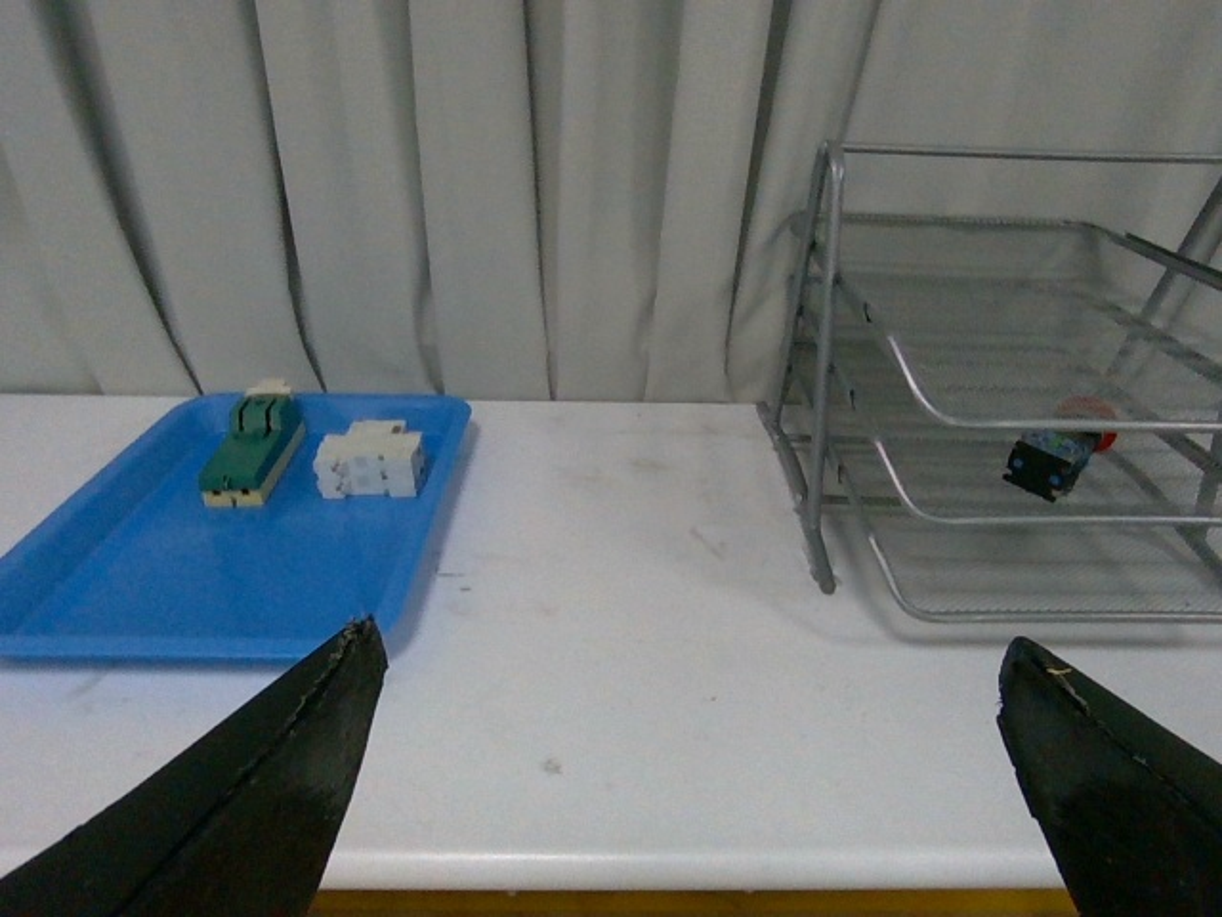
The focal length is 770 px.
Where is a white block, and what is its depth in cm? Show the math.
Pixel: (373, 461)
Edge pixels: (313, 461), (424, 458)
Size in pixels = sqrt((424 - 313)^2 + (461 - 458)^2) = 111 px
Real size ≈ 8.3 cm
Distance from the camera = focal length * real size / size in pixels = 770 * 8.3 / 111 = 57.6 cm
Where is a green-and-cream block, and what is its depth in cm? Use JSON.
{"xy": [254, 457], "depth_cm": 59.3}
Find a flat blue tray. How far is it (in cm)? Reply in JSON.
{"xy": [174, 575], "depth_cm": 51.8}
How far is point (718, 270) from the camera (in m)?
0.661
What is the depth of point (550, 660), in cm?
45.7
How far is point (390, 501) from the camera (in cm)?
59.8
